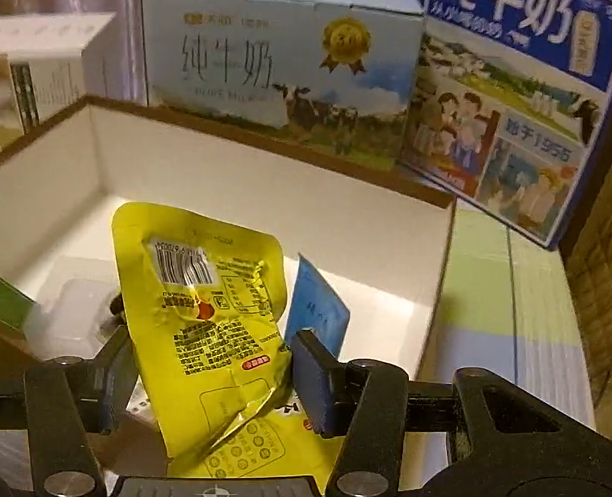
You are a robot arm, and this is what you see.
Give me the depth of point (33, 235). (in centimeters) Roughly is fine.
41

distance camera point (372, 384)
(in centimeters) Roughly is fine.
9

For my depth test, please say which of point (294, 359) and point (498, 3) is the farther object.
point (498, 3)

